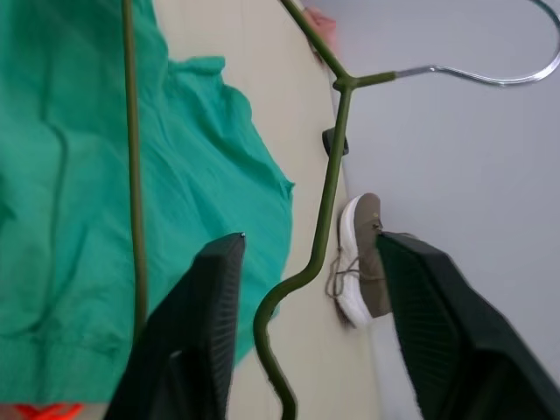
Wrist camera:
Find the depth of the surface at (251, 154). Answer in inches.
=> I'd say 15.8 in.
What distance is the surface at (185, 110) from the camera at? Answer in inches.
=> 12.7 in.
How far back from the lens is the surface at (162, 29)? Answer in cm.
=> It's roughly 32.5 cm from the lens.
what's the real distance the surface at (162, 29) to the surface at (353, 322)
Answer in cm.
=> It's about 48.1 cm.
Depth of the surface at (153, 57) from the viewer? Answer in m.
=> Roughly 0.285 m.
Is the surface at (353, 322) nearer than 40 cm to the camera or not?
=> no
